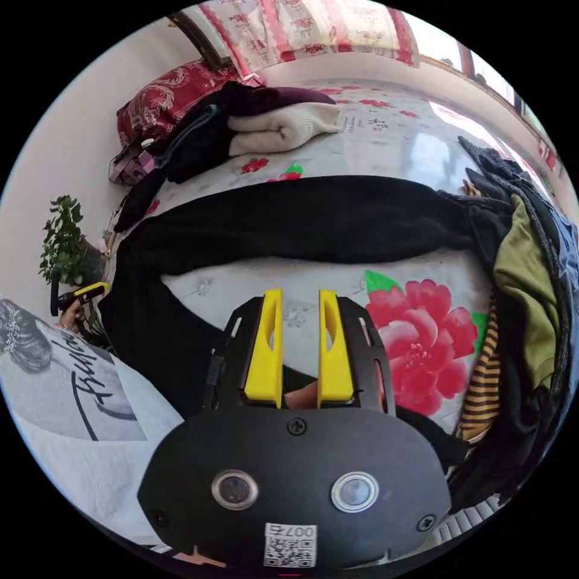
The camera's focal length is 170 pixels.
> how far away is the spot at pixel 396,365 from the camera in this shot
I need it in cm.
approximately 16.8 centimeters
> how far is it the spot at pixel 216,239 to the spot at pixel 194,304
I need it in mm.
approximately 122 millimeters
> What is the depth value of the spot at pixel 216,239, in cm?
approximately 27.5 centimeters
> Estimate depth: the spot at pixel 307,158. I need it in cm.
approximately 30.8 centimeters
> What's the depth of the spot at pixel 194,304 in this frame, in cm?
approximately 27.6 centimeters
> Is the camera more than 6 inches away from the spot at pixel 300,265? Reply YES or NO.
YES
